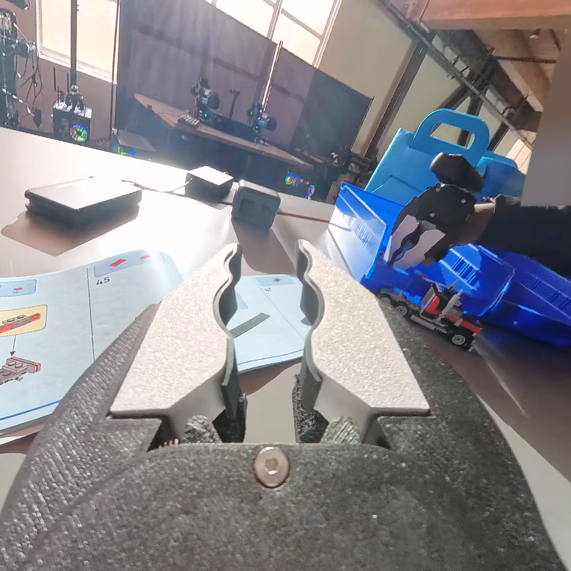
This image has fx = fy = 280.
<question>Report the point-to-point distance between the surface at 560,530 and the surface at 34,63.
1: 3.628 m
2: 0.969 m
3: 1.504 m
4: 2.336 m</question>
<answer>1</answer>
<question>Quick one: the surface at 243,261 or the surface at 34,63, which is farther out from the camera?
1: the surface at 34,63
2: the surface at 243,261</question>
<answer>1</answer>
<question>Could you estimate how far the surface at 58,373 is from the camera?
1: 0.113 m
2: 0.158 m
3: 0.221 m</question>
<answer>2</answer>
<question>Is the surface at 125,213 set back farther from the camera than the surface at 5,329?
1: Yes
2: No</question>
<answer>1</answer>
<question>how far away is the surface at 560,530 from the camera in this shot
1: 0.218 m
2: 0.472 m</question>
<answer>1</answer>
